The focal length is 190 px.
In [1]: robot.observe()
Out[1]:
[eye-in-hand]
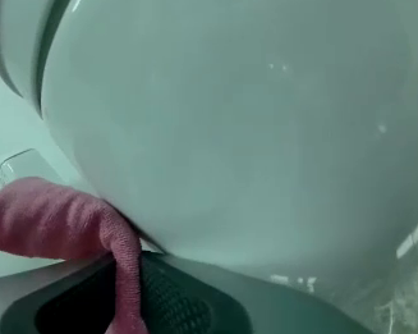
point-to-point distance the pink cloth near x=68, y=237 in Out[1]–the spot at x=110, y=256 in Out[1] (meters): 0.026
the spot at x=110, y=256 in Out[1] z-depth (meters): 0.090
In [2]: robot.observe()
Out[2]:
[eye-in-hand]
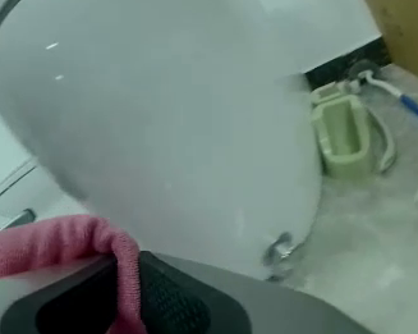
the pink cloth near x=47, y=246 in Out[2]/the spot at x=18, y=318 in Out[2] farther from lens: pink cloth near x=47, y=246 in Out[2]
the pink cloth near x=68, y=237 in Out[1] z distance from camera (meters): 0.080
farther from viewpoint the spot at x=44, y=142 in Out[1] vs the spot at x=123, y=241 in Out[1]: spot at x=44, y=142 in Out[1]
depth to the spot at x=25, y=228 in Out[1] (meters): 0.070
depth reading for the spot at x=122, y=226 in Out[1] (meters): 0.093
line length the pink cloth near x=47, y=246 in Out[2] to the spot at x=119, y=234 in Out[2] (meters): 0.038
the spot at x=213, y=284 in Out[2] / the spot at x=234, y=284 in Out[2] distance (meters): 0.009
